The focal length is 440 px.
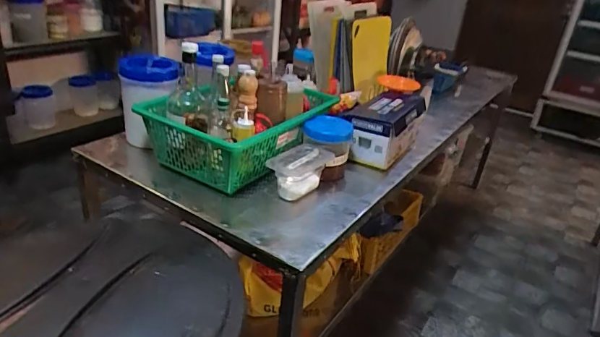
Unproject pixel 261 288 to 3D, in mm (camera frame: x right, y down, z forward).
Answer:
(-120, 371, 1369)

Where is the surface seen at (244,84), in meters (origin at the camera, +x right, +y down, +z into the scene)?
(-0.176, -0.268, 1.403)

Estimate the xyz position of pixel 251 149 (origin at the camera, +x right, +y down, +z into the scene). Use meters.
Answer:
(-0.127, -0.051, 1.172)

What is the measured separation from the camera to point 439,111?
5.934 feet

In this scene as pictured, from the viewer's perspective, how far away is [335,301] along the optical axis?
1417 mm

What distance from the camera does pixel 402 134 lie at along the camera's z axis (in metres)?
1.371

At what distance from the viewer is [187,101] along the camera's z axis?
4.434 feet

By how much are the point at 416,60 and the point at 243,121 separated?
907mm

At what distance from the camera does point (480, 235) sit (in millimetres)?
2337

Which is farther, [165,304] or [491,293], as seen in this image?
[491,293]

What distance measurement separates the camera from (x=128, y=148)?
5.030ft

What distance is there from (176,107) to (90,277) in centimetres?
66.5

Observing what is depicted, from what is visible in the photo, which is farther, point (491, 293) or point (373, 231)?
point (491, 293)

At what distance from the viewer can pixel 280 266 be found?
0.939 metres

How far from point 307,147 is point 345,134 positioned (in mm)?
115

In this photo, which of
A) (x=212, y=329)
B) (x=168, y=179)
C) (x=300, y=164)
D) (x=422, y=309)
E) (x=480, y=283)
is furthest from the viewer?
(x=480, y=283)

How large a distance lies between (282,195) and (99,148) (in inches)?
26.14

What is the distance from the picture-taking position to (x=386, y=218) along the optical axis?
153.5 centimetres

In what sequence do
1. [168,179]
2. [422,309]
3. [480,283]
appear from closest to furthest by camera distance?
[168,179]
[422,309]
[480,283]

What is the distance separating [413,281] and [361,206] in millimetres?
932

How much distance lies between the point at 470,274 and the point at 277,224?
1424 mm

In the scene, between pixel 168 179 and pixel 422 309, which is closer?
pixel 168 179

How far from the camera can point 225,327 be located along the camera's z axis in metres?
0.757
